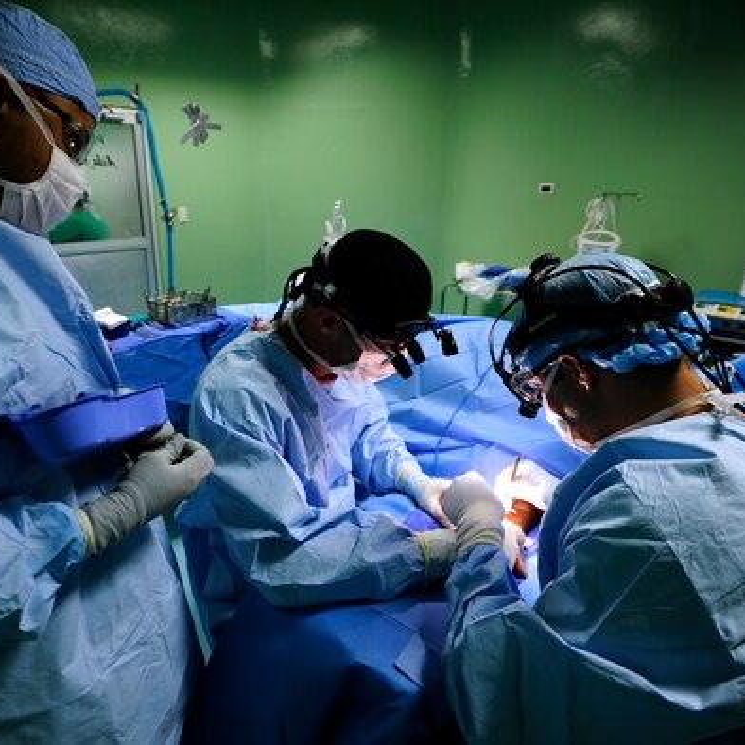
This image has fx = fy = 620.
Estimate the distance from the camera to the latex glove at pixel [146, 490]. Report lengths in centimetres. No need to be exact.
Estimated at 74 centimetres.
Out of the blue surgical cap at pixel [604, 339] and the blue container, which is closer in?
Going with the blue container.
What distance separates the latex glove at pixel [146, 490] from the blue container at pixel [91, 424] (centimetres)? No need to be exact.
Around 13 centimetres.
Which is the far one, the spot at [564, 290] or the spot at [67, 628]?
The spot at [564, 290] is further.
